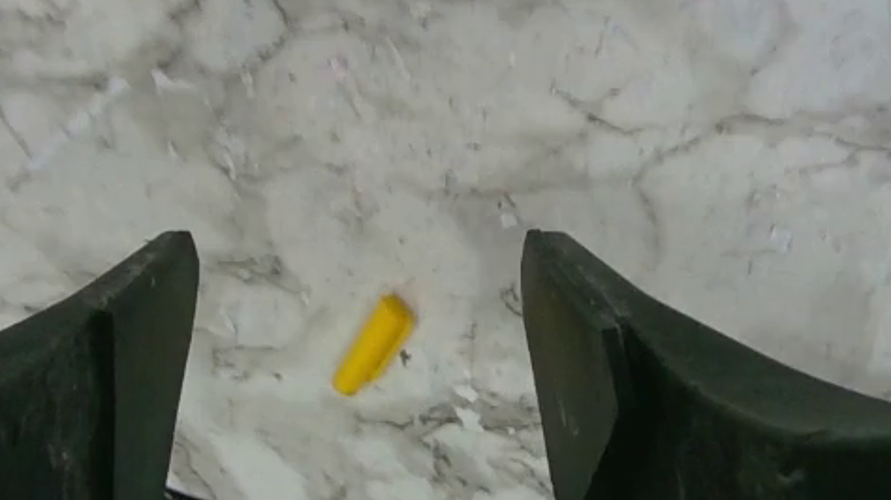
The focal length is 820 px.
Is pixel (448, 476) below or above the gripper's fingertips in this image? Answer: Below.
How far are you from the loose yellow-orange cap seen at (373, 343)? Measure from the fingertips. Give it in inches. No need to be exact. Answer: About 6 in.
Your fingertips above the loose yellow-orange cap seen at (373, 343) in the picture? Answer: Yes.
